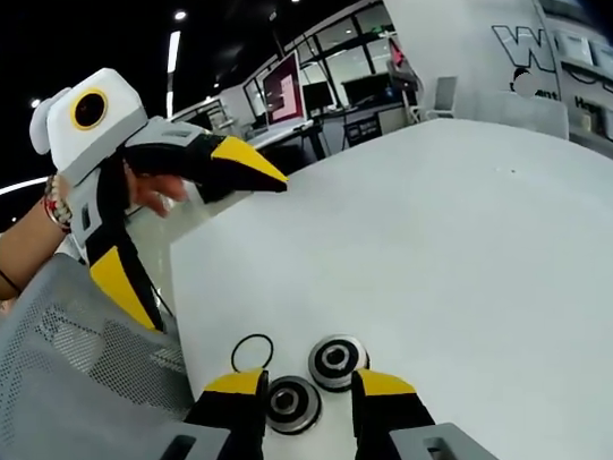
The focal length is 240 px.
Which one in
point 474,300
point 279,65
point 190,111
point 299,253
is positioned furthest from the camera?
point 190,111

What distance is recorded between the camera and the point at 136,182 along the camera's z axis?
17.1 cm

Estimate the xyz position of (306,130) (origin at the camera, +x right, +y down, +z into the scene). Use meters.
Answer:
(-0.001, -0.328, 0.746)

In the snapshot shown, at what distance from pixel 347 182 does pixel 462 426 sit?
44.6 cm

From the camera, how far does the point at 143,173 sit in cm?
14.9

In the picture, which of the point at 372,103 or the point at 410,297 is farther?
the point at 372,103

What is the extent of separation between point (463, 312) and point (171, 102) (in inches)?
197.19

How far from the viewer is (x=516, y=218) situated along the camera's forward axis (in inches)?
9.04

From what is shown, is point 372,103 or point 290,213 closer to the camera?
point 290,213

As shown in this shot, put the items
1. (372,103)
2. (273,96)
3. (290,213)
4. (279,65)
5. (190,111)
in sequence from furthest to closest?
(190,111) → (372,103) → (273,96) → (279,65) → (290,213)

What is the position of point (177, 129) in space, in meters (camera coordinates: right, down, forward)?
(-0.092, -0.074, 0.143)

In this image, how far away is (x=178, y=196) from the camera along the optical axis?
186mm

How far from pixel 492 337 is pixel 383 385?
5.08 inches

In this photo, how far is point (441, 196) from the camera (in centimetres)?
32.8

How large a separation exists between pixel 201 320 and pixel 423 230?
0.959 ft

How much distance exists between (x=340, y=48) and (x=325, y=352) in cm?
402.2

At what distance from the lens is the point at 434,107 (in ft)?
6.071

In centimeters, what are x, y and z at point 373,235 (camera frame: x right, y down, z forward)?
(8.5, 0.6, 29.6)

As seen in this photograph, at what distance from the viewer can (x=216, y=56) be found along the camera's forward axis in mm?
3026

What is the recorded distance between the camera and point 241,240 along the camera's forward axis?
0.396 metres

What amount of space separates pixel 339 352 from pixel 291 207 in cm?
32.9

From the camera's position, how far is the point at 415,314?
0.180 m
